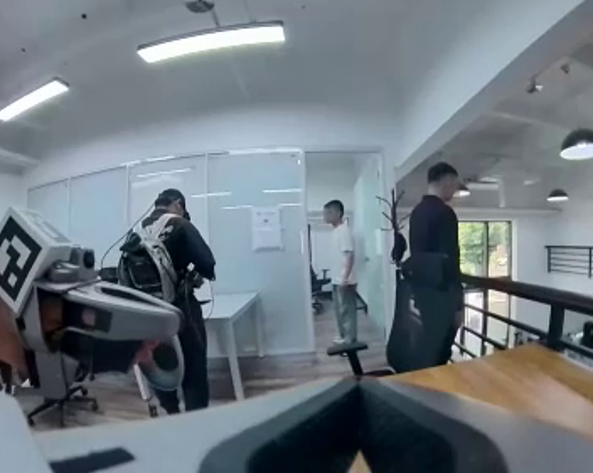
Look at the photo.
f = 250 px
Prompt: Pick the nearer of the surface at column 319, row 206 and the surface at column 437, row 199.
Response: the surface at column 437, row 199

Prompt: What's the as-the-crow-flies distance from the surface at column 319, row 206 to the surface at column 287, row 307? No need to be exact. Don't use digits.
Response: one hundred seventy-three centimetres

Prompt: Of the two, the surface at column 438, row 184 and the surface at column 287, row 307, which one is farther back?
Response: the surface at column 287, row 307

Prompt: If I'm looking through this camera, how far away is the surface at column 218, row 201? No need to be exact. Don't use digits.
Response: three hundred one centimetres

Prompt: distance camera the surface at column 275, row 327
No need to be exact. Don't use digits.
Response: two hundred eighty-nine centimetres

